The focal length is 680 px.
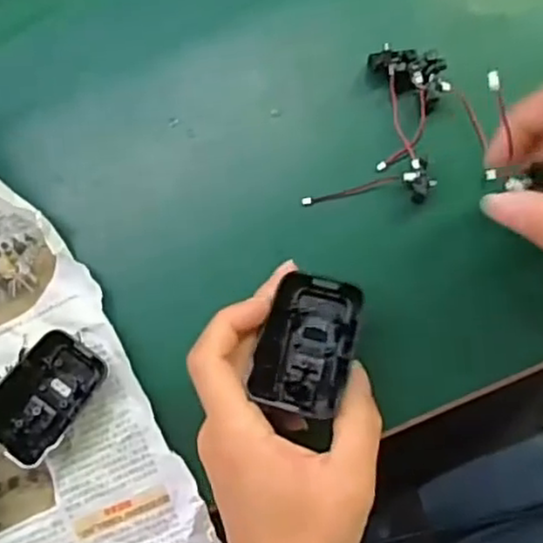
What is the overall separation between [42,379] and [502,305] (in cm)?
25.7

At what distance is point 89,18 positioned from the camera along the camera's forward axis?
41.0 cm

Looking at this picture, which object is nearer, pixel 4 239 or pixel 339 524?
pixel 339 524

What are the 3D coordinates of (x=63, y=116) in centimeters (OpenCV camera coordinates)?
(-12.1, -8.9, 38.0)

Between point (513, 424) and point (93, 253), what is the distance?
30.6 centimetres

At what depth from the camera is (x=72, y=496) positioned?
367 millimetres

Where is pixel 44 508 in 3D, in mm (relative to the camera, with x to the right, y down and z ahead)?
(-128, 132, 366)

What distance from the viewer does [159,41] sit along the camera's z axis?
397 mm

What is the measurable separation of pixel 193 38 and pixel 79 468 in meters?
0.255

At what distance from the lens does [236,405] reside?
0.304m

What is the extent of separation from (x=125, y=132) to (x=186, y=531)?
0.225 metres

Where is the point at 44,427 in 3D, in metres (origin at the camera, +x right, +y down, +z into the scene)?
(-0.127, 0.087, 0.366)

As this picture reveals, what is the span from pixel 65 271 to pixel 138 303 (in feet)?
0.149

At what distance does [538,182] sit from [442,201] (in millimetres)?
59

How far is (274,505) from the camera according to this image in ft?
0.977

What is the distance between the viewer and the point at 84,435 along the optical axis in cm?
37.4

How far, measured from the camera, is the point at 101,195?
385mm

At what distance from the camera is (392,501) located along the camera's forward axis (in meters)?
0.492

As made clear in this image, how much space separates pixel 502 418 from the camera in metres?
0.490
